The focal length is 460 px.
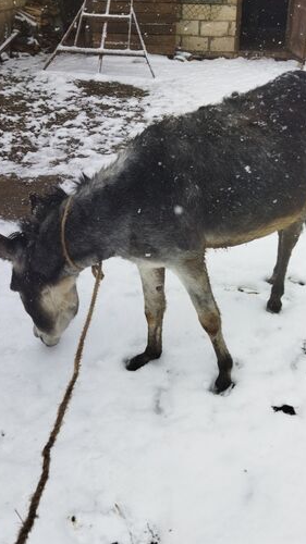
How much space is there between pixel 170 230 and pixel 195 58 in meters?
9.99

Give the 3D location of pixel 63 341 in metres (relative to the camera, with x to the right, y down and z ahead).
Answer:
(-0.70, 0.54, 3.63)

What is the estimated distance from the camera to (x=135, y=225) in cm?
268

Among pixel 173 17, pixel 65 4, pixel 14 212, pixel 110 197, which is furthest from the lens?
pixel 65 4

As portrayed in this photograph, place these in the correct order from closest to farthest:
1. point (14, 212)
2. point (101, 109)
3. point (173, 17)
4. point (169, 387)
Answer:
point (169, 387) → point (14, 212) → point (101, 109) → point (173, 17)

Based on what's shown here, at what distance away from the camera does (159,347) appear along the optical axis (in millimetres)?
3451

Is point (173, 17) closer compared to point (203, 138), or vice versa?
point (203, 138)

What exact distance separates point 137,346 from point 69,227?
1275 millimetres

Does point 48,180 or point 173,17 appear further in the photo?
point 173,17

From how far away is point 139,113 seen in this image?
8084 millimetres

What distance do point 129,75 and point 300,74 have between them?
24.3ft

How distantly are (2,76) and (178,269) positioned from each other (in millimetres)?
9308

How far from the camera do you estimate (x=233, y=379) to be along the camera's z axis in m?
3.25

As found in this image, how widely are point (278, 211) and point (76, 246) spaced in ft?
4.45

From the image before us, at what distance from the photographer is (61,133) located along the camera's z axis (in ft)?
24.4

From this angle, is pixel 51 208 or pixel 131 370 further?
pixel 131 370

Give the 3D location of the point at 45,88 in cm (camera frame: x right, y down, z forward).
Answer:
(-222, -377, 947)

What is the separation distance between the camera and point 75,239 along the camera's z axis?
274cm

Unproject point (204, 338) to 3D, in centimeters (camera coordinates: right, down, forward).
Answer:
(40, 53, 365)

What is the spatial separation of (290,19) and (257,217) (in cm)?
1058

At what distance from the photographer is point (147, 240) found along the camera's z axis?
2.69 meters

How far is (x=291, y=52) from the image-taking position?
1127 cm

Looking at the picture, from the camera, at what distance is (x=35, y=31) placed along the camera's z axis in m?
11.8
